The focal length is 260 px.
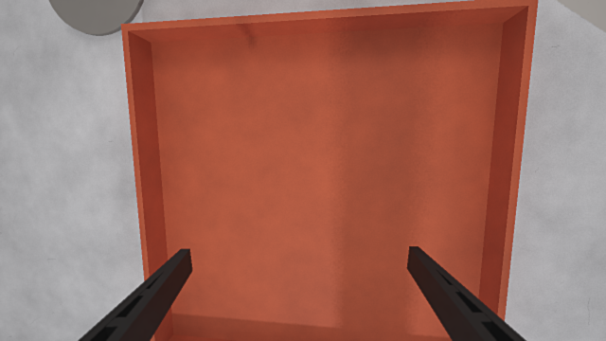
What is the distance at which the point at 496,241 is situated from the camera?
0.192 meters

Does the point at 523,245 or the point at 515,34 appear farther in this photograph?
the point at 523,245

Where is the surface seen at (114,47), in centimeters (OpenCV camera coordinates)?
(-16.8, -10.9, 23.0)

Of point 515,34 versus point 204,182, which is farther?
point 204,182

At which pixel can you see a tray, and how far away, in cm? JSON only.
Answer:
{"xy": [329, 164], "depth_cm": 21.6}

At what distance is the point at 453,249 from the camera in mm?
212

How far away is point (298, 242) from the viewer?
22.9 centimetres

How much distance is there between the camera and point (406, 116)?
204 mm

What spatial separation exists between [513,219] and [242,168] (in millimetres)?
207

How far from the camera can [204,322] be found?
0.825ft

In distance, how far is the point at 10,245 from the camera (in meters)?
0.273

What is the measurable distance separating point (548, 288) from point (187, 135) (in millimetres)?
326

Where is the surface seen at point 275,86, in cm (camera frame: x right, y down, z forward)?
(-2.3, -6.9, 21.4)

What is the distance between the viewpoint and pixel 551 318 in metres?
0.212

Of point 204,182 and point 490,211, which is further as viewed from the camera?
point 204,182

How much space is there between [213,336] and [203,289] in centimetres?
4.9

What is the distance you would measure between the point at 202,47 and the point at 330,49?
0.352 feet

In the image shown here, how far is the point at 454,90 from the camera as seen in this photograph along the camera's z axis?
19.7 cm
